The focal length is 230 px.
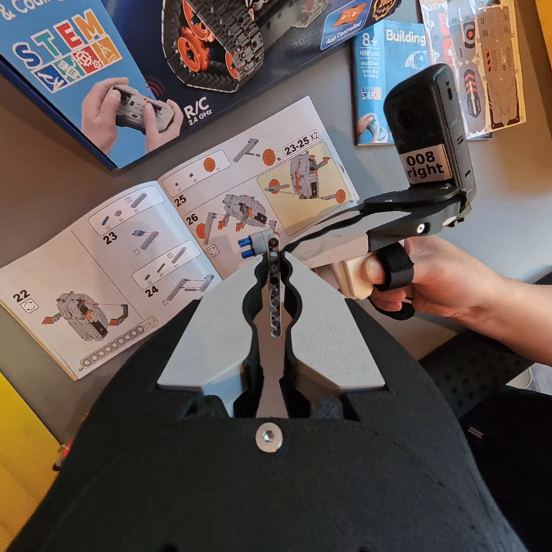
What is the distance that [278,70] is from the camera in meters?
0.213

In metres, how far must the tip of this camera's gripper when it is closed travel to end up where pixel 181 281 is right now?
0.123

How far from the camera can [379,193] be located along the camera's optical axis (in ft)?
0.918

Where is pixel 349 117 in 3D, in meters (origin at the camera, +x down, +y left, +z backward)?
(-0.179, -0.082, -0.261)

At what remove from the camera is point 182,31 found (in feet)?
0.496

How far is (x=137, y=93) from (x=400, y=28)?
0.290m

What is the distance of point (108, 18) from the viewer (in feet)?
0.424

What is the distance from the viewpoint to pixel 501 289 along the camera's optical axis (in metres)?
0.199

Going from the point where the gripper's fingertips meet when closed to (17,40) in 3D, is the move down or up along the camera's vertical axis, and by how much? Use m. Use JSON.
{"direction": "up", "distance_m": 0.106}

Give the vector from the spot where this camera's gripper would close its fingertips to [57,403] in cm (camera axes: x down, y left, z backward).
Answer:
(14.6, 22.5, -8.6)

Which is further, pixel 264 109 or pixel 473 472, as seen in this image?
pixel 264 109

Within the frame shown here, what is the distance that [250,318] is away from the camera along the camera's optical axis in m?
0.098

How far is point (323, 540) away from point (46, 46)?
0.230 meters

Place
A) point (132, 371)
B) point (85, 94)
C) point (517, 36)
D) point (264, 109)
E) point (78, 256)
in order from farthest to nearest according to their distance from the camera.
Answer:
point (517, 36) > point (264, 109) > point (78, 256) > point (85, 94) > point (132, 371)

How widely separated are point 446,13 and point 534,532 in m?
0.585

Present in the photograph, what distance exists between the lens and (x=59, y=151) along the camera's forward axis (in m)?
0.214

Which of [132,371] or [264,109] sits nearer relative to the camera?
[132,371]

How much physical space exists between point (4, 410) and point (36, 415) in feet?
0.111

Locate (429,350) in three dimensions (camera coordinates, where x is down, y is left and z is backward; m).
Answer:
(0.104, -0.212, -0.320)

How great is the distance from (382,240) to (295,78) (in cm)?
21.2

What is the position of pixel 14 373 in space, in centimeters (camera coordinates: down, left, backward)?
(9.6, 25.7, -22.8)

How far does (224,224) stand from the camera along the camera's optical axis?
240mm

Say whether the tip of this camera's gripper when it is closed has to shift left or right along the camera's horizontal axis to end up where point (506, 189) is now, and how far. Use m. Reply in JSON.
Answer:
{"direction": "right", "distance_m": 0.310}

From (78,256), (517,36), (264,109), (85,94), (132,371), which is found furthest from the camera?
(517,36)

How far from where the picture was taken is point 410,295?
226mm

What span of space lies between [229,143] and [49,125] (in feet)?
0.525

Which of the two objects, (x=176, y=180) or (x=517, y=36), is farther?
(x=517, y=36)
